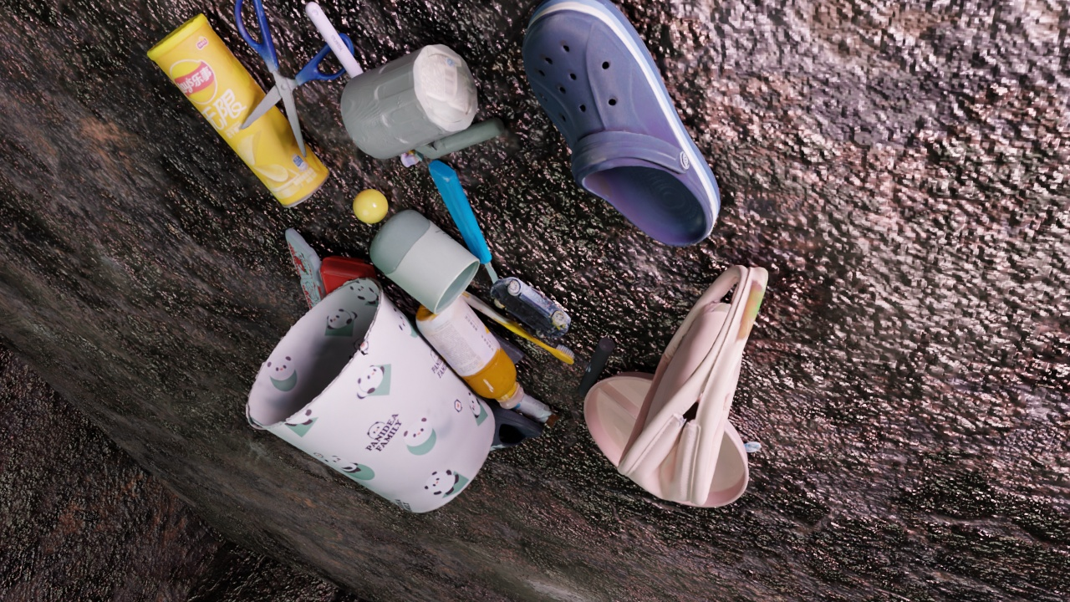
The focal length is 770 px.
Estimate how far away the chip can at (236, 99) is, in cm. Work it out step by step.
Edge pixels: (172, 31), (315, 192)
Real span across the view ~ 23.8 cm
Span in the image = sqrt((315 - 172)**2 + (192 - 31)**2) = 215 px
Distance = focal length * real span / span in the image = 770 * 23.8 / 215 = 85.2 cm
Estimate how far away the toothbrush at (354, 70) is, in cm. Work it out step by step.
Edge pixels: (316, 3), (381, 158)
Real span across the view ~ 16.6 cm
Span in the image = sqrt((381 - 316)**2 + (158 - 3)**2) = 168 px
Distance = focal length * real span / span in the image = 770 * 16.6 / 168 = 76.1 cm
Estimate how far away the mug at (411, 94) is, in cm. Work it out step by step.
Edge pixels: (349, 136), (475, 81)
Real span across the view ~ 13.0 cm
Span in the image = sqrt((475 - 349)**2 + (136 - 81)**2) = 137 px
Distance = focal length * real span / span in the image = 770 * 13.0 / 137 = 73.1 cm
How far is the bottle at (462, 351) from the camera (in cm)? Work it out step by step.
Edge pixels: (423, 306), (504, 406)
Real span across the view ~ 16.8 cm
Span in the image = sqrt((504 - 423)**2 + (406 - 306)**2) = 129 px
Distance = focal length * real span / span in the image = 770 * 16.8 / 129 = 100.3 cm
